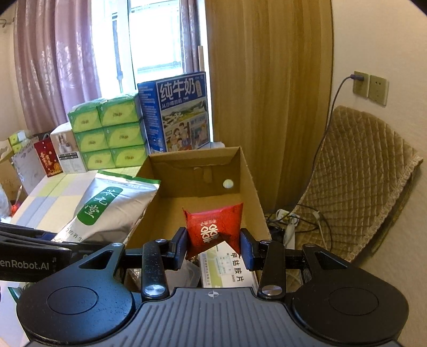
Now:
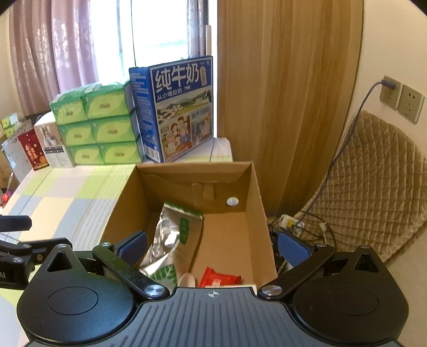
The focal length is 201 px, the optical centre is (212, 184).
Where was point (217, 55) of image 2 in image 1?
[208, 70]
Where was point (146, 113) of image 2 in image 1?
[153, 119]
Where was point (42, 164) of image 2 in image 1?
[56, 171]
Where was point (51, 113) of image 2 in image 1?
[67, 123]
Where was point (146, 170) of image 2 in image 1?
[156, 159]
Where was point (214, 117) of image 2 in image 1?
[210, 124]
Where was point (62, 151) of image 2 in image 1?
[76, 157]
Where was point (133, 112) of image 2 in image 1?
[141, 120]
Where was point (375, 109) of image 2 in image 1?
[350, 102]
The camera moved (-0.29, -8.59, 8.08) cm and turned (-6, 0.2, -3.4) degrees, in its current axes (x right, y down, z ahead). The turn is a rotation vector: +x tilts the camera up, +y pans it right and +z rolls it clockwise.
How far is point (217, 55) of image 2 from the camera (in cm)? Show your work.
In image 1: (208, 70)
Lens distortion: too large to triangulate
Depth ≈ 49.1 cm
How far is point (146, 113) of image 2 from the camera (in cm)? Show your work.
In image 1: (153, 119)
Lens distortion: too large to triangulate
Depth ≈ 46.1 cm
